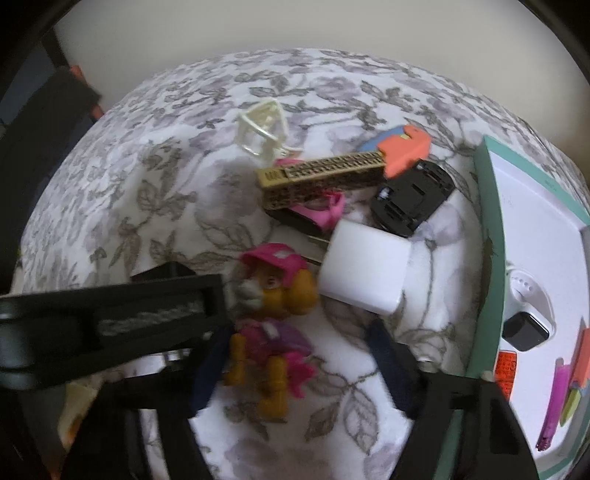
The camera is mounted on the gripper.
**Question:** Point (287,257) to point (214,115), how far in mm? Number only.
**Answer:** 238

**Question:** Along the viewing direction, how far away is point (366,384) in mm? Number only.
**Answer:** 109

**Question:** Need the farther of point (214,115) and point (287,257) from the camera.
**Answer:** point (214,115)

